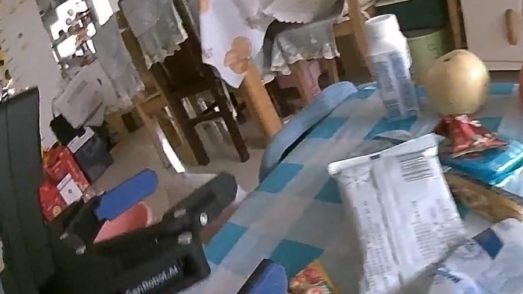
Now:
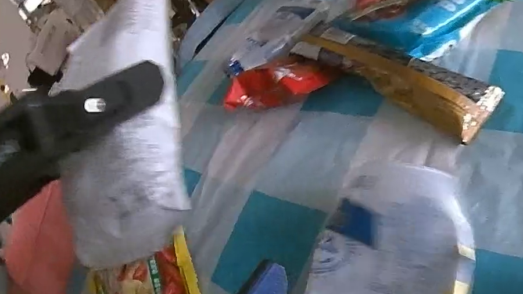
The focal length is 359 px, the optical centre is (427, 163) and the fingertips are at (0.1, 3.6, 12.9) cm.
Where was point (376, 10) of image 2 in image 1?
[466, 153]
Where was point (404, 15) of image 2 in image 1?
[482, 158]
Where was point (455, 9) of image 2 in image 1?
[514, 156]
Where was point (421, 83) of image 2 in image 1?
[498, 201]
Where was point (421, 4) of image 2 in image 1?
[493, 151]
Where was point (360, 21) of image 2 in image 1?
[455, 159]
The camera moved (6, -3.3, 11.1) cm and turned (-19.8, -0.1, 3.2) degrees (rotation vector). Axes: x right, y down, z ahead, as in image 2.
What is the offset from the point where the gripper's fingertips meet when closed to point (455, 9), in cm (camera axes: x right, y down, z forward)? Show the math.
Match in image 1: (514, 156)
Lens distortion: large, but it has little effect on this depth
Corrected for the turn = (514, 156) rotated by (19.8, 0.1, -3.2) degrees = (517, 20)
Parallax in x = 517 - 455 = 62 px
Pixels from centre = 517 - 427 = 90 px
Depth = (focal length * move right - pixels from centre * move ahead) / parallax = (359 * 6 - 90 * 11.1) / 62 = (2154 - 999) / 62 = 1155 / 62 = 18.6 cm
Right of the camera ≈ 1.6 cm
Down from the camera ≈ -8.5 cm
From the fingertips = (right, down, depth) - fingertips = (1.6, -8.5, 18.6) - (0.1, 3.6, 12.9) = (1.5, -12.1, 5.7) cm
Between the fingers? no
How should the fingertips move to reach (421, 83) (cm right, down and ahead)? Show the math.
Match in image 1: (498, 201)
Lens distortion: small
Corrected for the turn = (498, 201) rotated by (19.8, 0.1, -3.2) degrees = (499, 71)
Parallax in x = 499 - 421 = 78 px
Pixels from centre = 499 - 427 = 72 px
Depth = (focal length * move right - pixels from centre * move ahead) / parallax = (359 * 6 - 72 * 11.1) / 78 = (2154 - 799.2) / 78 = 1354.8 / 78 = 17.4 cm
Right of the camera = (x - centre x) * depth / focal length = (421 - 427) * 17.4 / 359 = -0.3 cm
Down from the camera = (y - centre y) * depth / focal length = (83 - 163) * 17.4 / 359 = -3.9 cm
From the fingertips = (right, down, depth) - fingertips = (-0.3, -3.9, 17.4) - (0.1, 3.6, 12.9) = (-0.4, -7.5, 4.5) cm
Between the fingers? no
